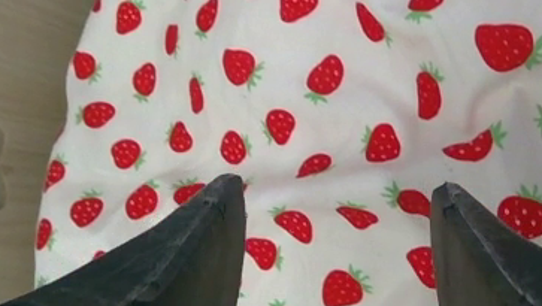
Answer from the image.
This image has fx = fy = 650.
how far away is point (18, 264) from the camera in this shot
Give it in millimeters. 394 millimeters
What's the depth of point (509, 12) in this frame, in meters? 0.187 meters
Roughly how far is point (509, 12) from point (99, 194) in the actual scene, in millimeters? 217 millimeters
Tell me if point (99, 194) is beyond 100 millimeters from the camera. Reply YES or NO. YES
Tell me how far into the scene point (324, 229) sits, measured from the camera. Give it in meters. 0.249 meters
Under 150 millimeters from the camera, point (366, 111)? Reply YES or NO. NO
